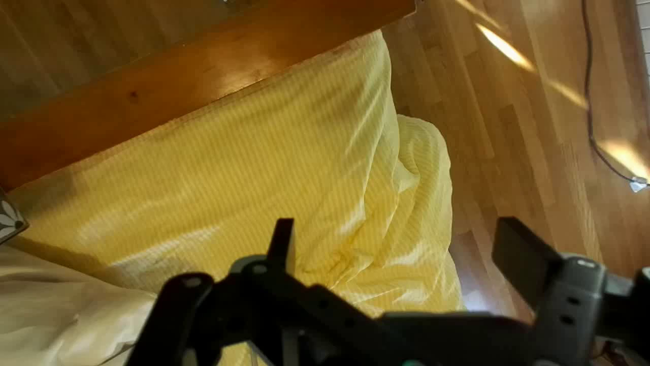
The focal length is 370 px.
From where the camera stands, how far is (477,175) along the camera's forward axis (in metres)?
1.46

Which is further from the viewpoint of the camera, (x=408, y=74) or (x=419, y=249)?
(x=408, y=74)

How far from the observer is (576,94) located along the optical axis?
1391 millimetres

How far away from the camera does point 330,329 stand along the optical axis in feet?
0.27

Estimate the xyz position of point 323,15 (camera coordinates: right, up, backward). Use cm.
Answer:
(-0.4, 16.8, -36.8)

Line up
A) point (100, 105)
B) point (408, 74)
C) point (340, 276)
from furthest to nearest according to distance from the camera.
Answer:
point (408, 74) > point (340, 276) > point (100, 105)

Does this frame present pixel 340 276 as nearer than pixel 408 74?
Yes

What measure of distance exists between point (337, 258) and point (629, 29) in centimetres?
149.8

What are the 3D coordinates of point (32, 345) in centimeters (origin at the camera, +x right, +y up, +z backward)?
(-30.0, -16.3, -37.9)

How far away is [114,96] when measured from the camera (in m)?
0.37

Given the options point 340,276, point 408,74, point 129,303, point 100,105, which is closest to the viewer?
point 100,105

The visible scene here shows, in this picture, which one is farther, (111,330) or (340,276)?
(340,276)

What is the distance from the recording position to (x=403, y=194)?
548mm

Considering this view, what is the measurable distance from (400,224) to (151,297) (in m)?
0.34

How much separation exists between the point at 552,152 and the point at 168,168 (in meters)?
1.45

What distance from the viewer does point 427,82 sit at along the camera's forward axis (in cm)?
133.1

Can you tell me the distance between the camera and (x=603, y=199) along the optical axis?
5.031ft

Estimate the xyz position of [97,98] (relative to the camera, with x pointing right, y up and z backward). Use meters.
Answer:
(-0.230, 0.087, -0.372)

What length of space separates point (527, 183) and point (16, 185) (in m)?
1.57

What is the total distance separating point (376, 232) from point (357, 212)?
0.04m

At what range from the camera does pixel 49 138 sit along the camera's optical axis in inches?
14.97

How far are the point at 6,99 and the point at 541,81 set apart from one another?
151.5 centimetres

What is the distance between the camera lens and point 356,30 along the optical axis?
0.37 m
